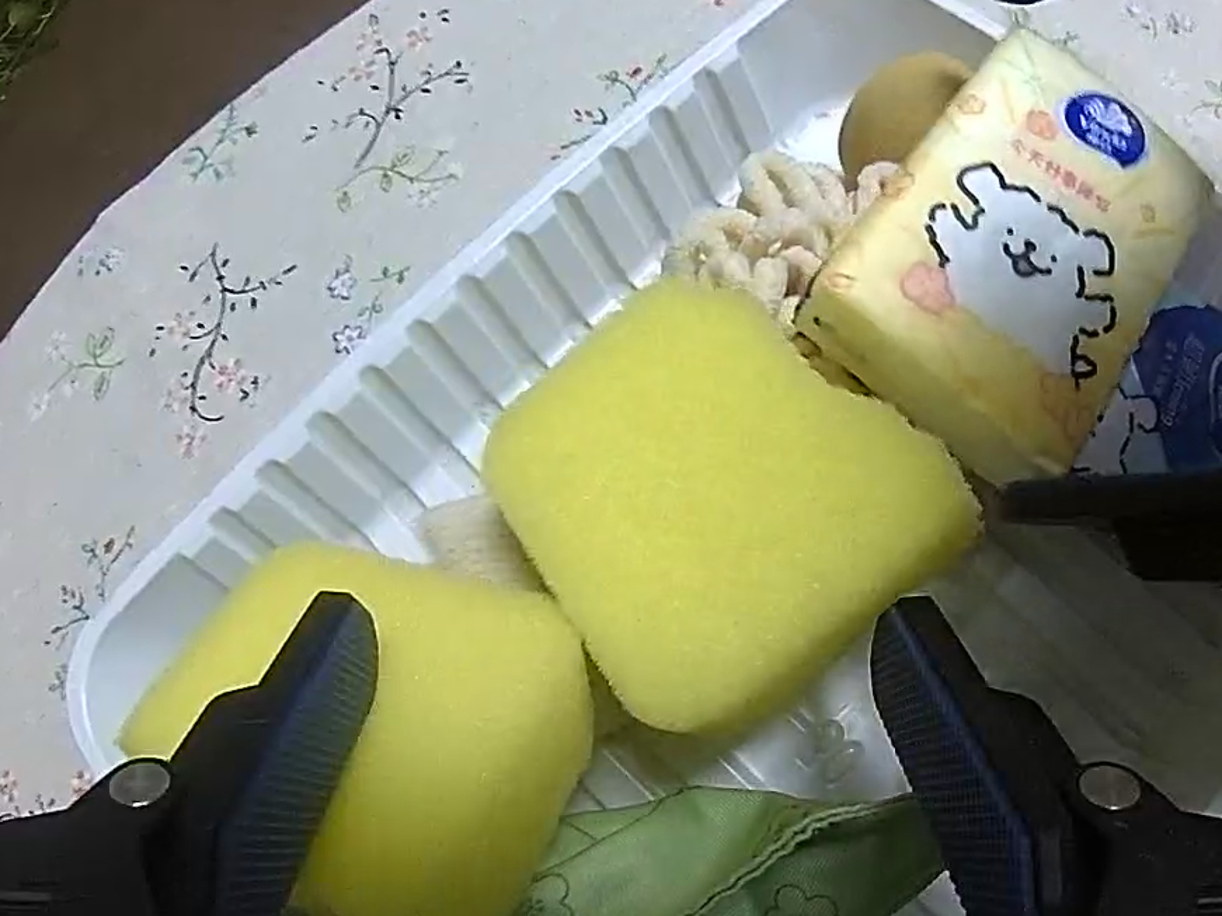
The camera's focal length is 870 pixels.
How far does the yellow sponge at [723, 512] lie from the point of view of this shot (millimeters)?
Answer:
133 millimeters
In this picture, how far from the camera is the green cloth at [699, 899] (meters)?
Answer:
0.119 meters
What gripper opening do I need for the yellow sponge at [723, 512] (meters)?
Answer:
0.056 meters
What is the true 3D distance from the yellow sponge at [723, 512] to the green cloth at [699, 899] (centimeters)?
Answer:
6.3 centimeters
